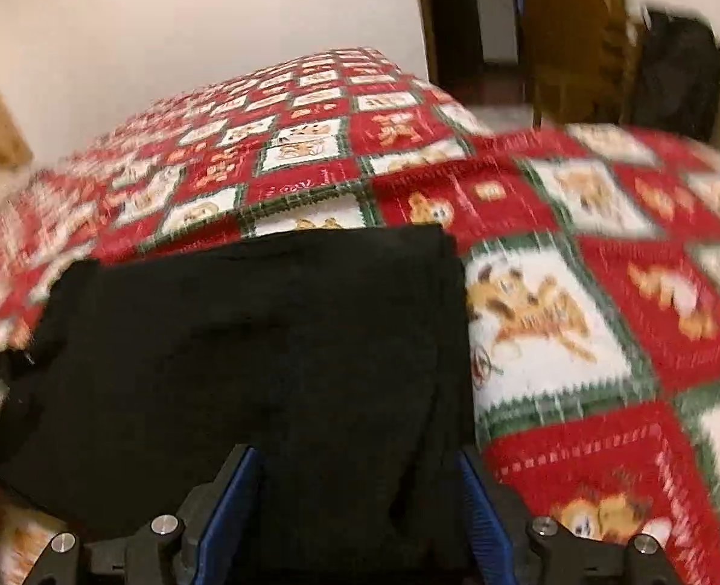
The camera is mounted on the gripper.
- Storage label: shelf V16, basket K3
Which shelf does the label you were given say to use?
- The label says to use shelf V16.
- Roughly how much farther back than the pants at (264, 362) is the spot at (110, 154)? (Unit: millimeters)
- 599 millimetres
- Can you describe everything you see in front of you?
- A folded black piece of fabric lies in front of my gripper, on a red, white and green patchwork-style cover printed with cartoon animals. Behind it are a pale wall, a dark doorway, and what looks like a wooden chair with something dark beside it.
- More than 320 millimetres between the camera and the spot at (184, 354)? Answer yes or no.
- no
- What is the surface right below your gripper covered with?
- A colorful patterned bedspread
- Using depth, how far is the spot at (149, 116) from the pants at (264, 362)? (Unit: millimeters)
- 1361 millimetres
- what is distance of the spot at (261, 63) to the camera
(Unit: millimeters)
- 1843 millimetres
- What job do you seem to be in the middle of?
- I seem to be folding or handling a piece of clothing.
